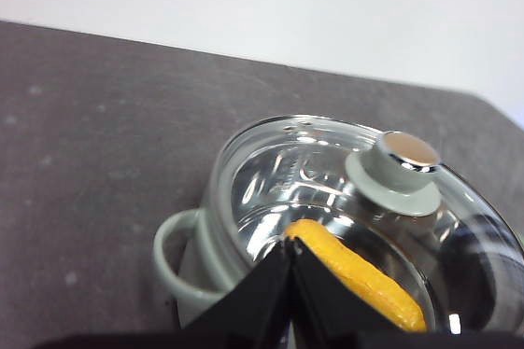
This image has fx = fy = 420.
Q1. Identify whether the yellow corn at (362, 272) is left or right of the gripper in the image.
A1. right

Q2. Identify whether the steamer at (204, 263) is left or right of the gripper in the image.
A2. left

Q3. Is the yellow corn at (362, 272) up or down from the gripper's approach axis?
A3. down

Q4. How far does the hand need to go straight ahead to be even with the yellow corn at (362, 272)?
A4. around 14.2 cm

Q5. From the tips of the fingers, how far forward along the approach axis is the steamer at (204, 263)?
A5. around 10.4 cm

